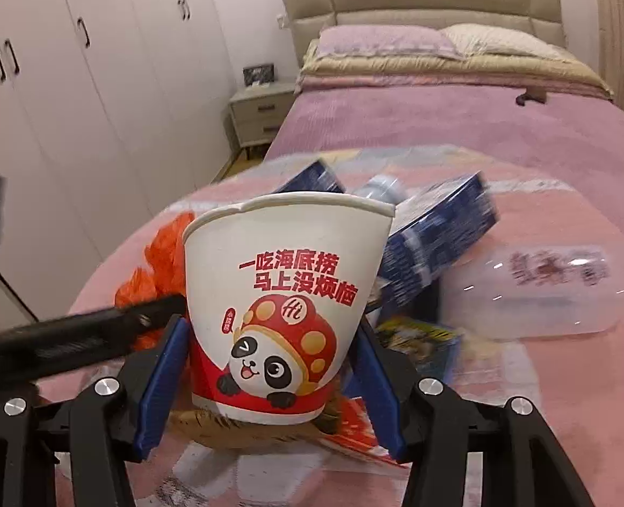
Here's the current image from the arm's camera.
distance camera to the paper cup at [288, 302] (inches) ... 3.8
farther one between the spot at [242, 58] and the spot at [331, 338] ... spot at [242, 58]
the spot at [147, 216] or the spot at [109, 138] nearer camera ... spot at [109, 138]
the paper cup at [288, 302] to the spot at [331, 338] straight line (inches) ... 0.7
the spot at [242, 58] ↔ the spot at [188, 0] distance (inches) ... 25.8
